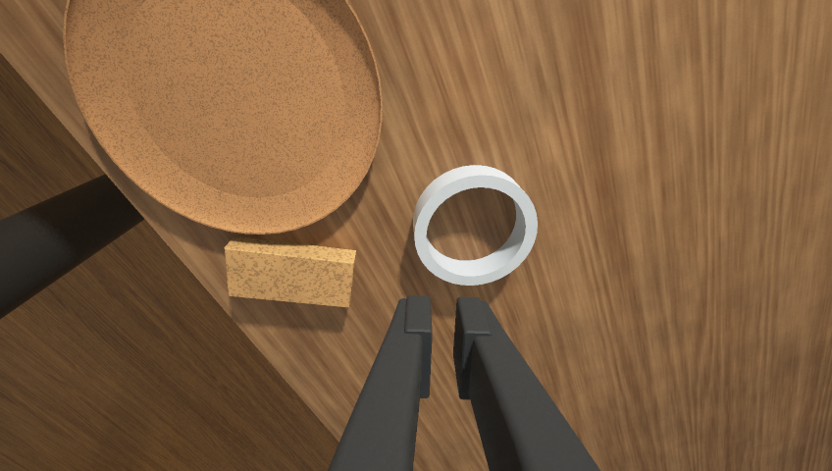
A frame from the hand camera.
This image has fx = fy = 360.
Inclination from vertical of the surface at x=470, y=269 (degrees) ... 0
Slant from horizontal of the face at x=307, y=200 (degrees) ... 17
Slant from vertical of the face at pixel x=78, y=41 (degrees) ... 61
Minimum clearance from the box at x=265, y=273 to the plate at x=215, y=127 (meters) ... 0.011
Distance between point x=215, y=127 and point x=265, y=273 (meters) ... 0.112
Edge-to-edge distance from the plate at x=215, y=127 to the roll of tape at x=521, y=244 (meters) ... 0.046
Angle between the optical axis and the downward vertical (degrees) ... 28
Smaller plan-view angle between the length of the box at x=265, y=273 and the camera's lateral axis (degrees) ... 10
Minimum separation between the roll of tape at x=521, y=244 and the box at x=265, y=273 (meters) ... 0.051
